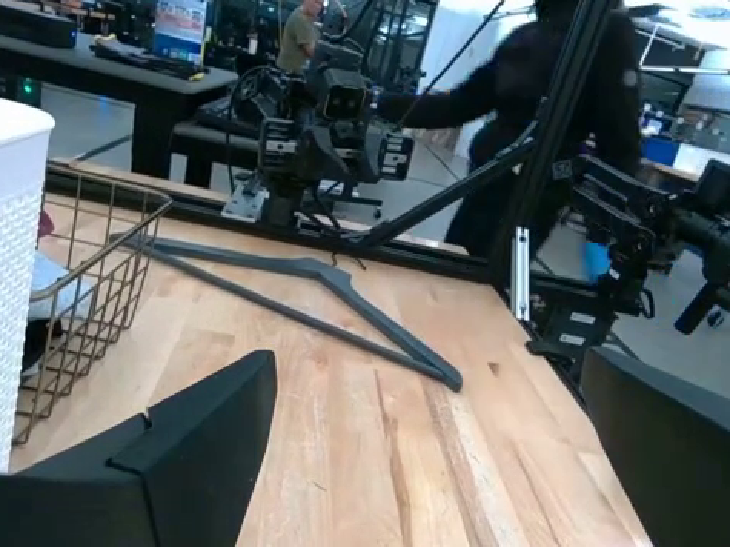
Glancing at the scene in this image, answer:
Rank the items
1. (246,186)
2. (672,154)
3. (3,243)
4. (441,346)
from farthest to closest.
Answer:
(672,154), (246,186), (441,346), (3,243)

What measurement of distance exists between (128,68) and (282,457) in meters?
0.959

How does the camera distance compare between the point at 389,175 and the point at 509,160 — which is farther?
the point at 509,160

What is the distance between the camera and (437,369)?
0.519 m

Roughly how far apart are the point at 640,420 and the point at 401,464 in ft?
1.094

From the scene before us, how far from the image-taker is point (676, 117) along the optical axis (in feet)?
16.864

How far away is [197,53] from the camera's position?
3.786 ft

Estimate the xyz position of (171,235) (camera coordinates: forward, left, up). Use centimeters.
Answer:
(68.0, 26.1, 5.1)

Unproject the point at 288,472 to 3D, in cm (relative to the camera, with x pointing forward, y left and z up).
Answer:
(35.7, 5.5, -14.3)

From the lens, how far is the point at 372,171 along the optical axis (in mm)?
566

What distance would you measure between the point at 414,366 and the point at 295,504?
0.727ft

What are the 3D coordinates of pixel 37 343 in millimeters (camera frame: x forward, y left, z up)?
(362, 236, -50)

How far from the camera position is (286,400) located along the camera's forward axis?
0.429m

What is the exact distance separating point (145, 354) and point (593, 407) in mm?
416

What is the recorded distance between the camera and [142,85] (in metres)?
0.996

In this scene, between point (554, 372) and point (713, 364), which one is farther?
point (713, 364)

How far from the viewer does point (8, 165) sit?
173mm

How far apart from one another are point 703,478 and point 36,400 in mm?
389

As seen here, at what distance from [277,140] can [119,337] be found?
26.2 centimetres

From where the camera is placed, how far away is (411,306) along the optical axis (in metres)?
0.669

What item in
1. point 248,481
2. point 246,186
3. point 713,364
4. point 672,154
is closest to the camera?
point 248,481

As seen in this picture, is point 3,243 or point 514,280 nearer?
point 3,243

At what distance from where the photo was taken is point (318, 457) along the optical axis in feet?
1.241
